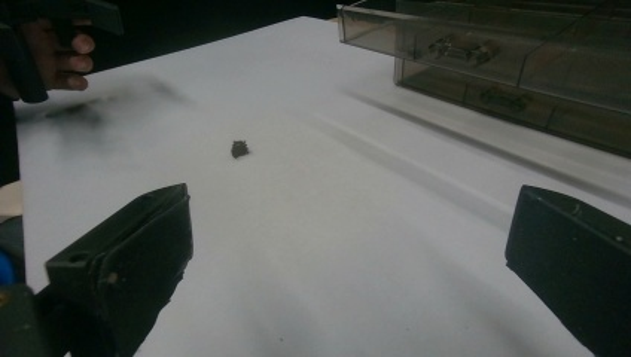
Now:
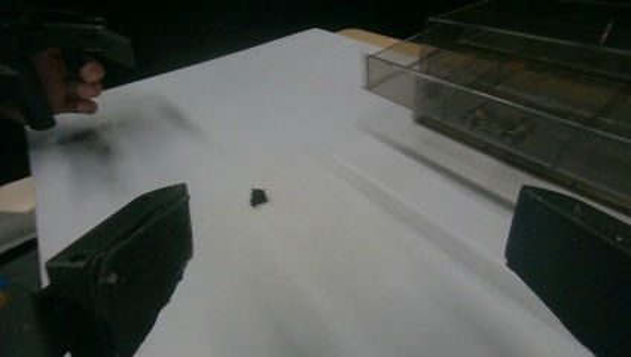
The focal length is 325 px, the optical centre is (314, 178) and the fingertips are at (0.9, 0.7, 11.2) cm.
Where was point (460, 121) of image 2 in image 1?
[429, 50]
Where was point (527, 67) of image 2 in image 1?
[496, 9]
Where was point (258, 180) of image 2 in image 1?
[240, 137]
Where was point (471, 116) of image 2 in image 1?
[438, 44]
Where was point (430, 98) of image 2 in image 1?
[402, 37]
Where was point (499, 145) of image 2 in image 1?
[466, 70]
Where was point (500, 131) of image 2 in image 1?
[465, 54]
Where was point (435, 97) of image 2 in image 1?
[406, 33]
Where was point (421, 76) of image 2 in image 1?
[391, 15]
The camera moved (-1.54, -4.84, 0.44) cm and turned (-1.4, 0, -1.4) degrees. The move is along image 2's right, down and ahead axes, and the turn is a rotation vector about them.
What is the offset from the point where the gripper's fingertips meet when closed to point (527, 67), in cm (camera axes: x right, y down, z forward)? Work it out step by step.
Same point in image 1: (496, 9)
Lens distortion: small
With the camera's turn undone = (496, 9) rotated by (1.4, 0, 1.4) degrees = (503, 3)
Shift in y = 3 − 67 = -64 px
Pixels from centre = 3 − 178 = -175 px
Depth = (focal length × move down − pixels from centre × move ahead) ÷ shift = (325 × (-4.84) − (-175) × 0.44) ÷ (-64) = (-1573 − (-77)) ÷ (-64) = -1496 ÷ (-64) = 23.4 cm
Right of the camera = (x − centre x) × depth ÷ focal length = (527 − 314) × 23.4 ÷ 325 = 15.3 cm
Down from the camera = (y − centre y) × depth ÷ focal length = (67 − 178) × 23.4 ÷ 325 = -8.0 cm
From the fingertips = (right, down, depth) − fingertips = (15.3, -8.0, 23.4) − (0.9, 0.7, 11.2) = (14.4, -8.7, 12.2) cm
Would the fingertips close on that exact spot? no
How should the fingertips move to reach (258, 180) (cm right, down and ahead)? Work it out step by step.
Same point in image 1: (240, 137)
Lens distortion: small
With the camera's turn undone = (240, 137) rotated by (1.4, 0, 1.4) degrees = (241, 127)
Shift in y = 127 − 180 = -53 px
Pixels from centre = 127 − 178 = -51 px
Depth = (focal length × move down − pixels from centre × move ahead) ÷ shift = (325 × (-4.84) − (-51) × 0.44) ÷ (-53) = (-1573 − (-22.44)) ÷ (-53) = -1550.56 ÷ (-53) = 29.3 cm
Right of the camera = (x − centre x) × depth ÷ focal length = (258 − 314) × 29.3 ÷ 325 = -5.0 cm
Down from the camera = (y − centre y) × depth ÷ focal length = (180 − 178) × 29.3 ÷ 325 = 0.2 cm
From the fingertips = (right, down, depth) − fingertips = (-5.0, 0.2, 29.3) − (0.9, 0.7, 11.2) = (-5.9, -0.5, 18.1) cm
Would the fingertips close on that exact spot? no
